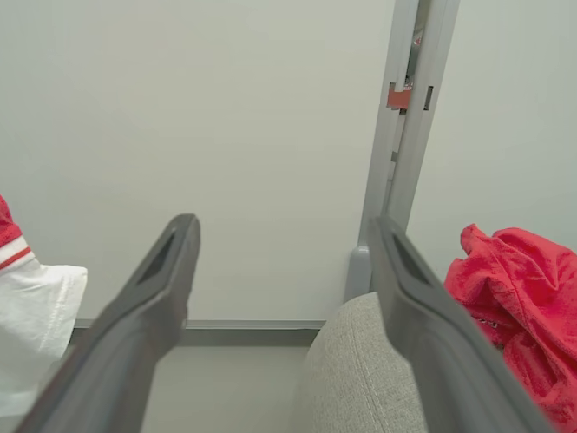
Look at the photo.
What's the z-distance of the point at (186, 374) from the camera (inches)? 28.3 inches
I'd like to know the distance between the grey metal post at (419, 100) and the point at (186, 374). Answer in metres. 0.570 metres
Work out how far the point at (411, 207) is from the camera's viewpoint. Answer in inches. 24.7 inches
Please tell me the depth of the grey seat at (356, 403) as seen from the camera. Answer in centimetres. 34.4 centimetres
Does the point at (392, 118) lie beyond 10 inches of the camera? yes
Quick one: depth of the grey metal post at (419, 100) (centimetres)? 57.5 centimetres
